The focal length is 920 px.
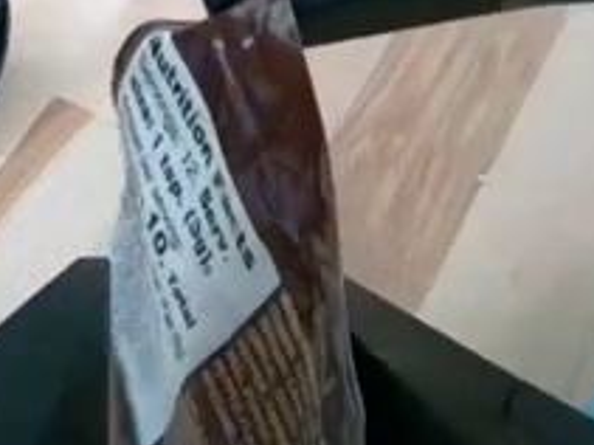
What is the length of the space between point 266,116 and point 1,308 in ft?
0.686

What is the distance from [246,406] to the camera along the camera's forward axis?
0.075 m

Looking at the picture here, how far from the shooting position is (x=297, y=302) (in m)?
0.075

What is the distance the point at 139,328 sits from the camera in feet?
0.264

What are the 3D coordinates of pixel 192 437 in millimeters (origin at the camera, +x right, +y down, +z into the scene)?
(-9, 17, 76)

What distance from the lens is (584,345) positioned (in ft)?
0.898

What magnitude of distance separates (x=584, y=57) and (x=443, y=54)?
4.4 centimetres

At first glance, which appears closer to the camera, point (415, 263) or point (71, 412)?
point (71, 412)

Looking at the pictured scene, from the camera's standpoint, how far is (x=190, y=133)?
8.0 centimetres

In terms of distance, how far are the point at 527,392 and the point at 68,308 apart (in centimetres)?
4.1

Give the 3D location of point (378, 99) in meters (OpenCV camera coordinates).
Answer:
(0.025, -0.040, 0.305)

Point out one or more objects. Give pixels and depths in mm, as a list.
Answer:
- packet (237, 268): 76 mm

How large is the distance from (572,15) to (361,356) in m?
0.268

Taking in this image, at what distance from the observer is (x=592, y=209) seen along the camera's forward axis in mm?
293

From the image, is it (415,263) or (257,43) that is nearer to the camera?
(257,43)

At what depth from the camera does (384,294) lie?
0.276 meters

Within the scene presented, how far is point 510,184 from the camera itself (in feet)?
0.965
